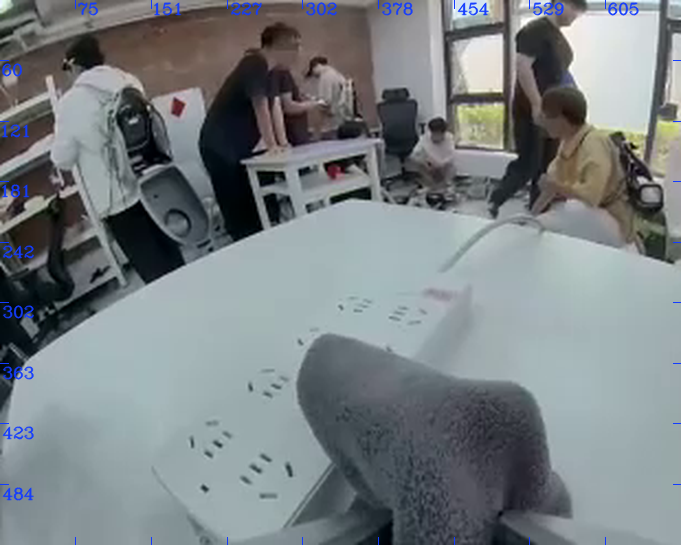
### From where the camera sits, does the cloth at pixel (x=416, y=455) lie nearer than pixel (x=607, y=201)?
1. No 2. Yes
2

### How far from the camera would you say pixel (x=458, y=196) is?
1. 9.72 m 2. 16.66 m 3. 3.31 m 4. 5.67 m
3

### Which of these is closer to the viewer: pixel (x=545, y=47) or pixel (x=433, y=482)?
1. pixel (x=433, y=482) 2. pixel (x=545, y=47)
1

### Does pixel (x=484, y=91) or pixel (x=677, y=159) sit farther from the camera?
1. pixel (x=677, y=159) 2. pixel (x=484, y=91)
2

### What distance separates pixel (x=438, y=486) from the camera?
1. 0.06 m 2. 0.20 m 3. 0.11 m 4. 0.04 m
1

